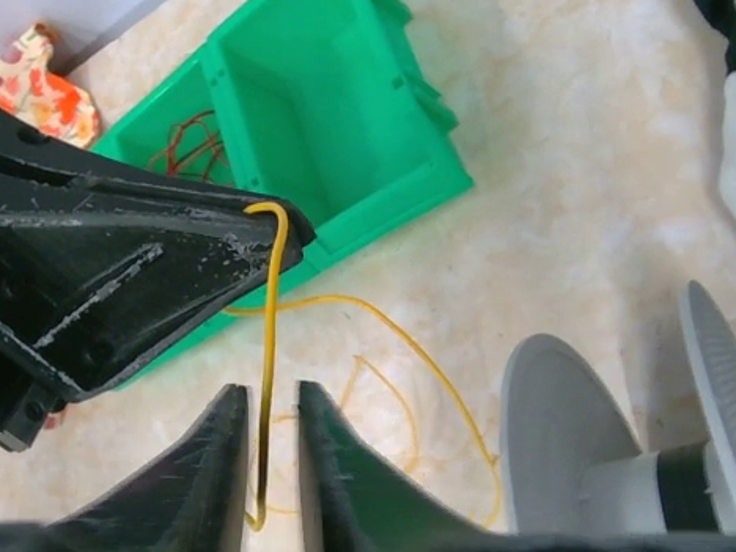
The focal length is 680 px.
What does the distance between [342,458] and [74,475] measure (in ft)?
2.077

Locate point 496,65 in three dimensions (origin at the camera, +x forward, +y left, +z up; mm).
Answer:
(450, -80, 134)

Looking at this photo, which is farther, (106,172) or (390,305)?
(390,305)

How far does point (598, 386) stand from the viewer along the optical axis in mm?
339

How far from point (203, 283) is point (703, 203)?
29.9 cm

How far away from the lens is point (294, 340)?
0.511 metres

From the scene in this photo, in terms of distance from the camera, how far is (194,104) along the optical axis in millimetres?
522

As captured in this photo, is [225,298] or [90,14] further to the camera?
[90,14]

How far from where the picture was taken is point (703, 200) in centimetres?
37.9

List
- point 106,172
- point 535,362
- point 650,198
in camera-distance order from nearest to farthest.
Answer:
1. point 106,172
2. point 535,362
3. point 650,198

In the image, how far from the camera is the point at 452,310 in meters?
0.447

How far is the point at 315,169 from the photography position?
0.505 metres

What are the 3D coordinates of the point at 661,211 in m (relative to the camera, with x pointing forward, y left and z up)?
(0.389, -0.157, 0.034)

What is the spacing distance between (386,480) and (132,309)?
0.117 m

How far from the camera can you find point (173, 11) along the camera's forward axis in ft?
2.063

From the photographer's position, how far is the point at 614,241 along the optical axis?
40.0 cm

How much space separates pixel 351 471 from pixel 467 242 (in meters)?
0.362

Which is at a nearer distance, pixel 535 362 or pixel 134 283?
pixel 134 283

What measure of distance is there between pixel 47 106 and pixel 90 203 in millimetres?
625

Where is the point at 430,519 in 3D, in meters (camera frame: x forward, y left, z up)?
(0.076, -0.007, -0.027)

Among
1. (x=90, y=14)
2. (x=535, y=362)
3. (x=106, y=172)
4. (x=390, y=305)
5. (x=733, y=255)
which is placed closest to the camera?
(x=106, y=172)

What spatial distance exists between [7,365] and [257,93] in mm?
335

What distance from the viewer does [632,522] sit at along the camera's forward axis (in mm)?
251
